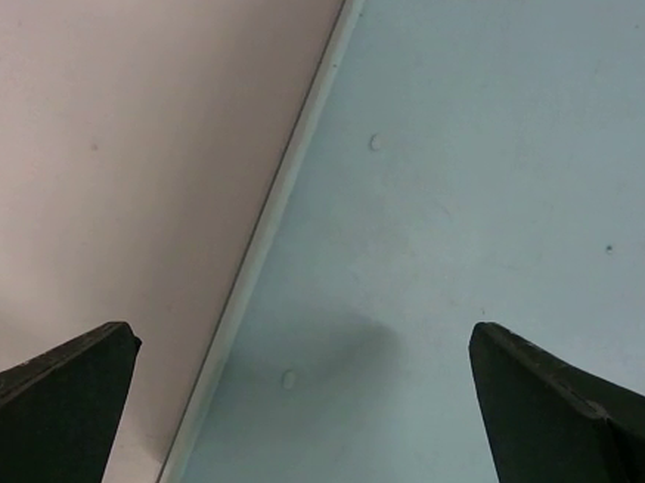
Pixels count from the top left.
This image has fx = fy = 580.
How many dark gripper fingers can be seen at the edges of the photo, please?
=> Two dark gripper fingers can be seen.
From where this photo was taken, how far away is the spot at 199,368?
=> Approximately 32.6 cm.
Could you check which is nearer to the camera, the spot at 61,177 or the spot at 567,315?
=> The spot at 567,315 sits closer.
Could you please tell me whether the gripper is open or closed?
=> The gripper is open.
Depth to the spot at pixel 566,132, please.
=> That's 20.2 cm.
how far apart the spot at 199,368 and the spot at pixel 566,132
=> They're about 22.7 cm apart.
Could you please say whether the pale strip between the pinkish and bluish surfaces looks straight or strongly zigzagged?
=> Nearly straight
